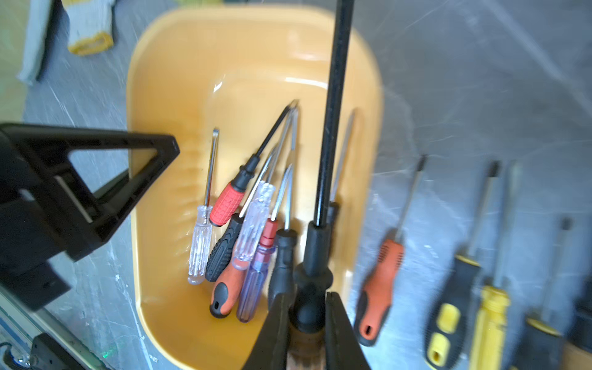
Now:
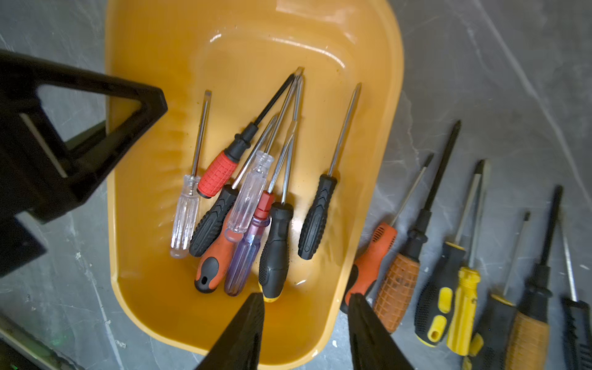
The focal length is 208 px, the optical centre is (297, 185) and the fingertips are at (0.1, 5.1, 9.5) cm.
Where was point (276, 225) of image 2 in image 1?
[281, 253]
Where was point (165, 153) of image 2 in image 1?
[182, 188]
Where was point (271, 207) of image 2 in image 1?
[275, 234]
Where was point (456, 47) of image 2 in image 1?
[455, 40]
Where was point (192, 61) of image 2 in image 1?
[201, 105]
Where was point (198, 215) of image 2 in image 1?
[211, 242]
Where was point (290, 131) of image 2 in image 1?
[289, 159]
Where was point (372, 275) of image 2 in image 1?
[384, 299]
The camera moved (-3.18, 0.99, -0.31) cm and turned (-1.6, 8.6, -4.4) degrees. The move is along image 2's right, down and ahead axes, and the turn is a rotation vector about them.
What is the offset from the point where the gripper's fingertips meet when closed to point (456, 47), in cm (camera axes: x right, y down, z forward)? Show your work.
In image 1: (455, 40)
Lens distortion: small
Corrected for the turn = (455, 40) rotated by (1.6, -8.6, 4.4) degrees = (422, 56)
Parallax in x = 422 - 456 = -34 px
Pixels from centre = 422 - 297 = 125 px
Depth = (focal length * move right - pixels from centre * move ahead) / parallax = (208 * (-3.18) - 125 * (-0.31)) / (-34) = (-661.44 - (-38.75)) / (-34) = -622.69 / (-34) = 18.3 cm
Right of the camera ~ 14.0 cm
Down from the camera ~ -11.4 cm
Offset = (right, down, depth) - fingertips = (14.0, -11.4, 18.3) - (0.1, 5.1, 9.5) = (13.9, -16.5, 8.8) cm
Between the fingers? no
